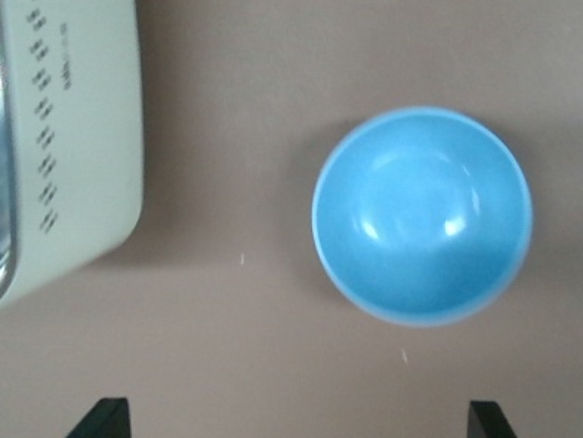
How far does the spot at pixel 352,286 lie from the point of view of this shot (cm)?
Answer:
approx. 37.1 centimetres
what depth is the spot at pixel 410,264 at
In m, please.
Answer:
approx. 0.389 metres
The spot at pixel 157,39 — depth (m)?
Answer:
approx. 0.400 metres
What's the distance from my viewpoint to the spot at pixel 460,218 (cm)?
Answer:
approx. 38.1 centimetres
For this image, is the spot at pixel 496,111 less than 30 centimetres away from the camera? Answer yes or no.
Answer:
no
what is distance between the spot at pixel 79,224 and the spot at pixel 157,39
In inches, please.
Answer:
approx. 6.3 inches
